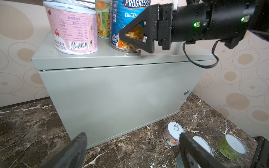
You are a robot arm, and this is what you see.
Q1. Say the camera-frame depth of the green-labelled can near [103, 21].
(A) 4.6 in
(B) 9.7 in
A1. B

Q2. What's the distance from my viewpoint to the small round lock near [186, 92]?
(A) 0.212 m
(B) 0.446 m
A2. B

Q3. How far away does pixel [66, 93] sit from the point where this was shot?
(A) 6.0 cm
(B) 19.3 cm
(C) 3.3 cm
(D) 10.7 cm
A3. B

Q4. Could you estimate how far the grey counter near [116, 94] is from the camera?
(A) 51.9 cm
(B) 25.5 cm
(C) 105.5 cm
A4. B

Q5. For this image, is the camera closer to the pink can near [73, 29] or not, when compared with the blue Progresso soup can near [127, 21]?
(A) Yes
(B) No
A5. A

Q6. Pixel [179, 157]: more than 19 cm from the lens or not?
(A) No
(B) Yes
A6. B

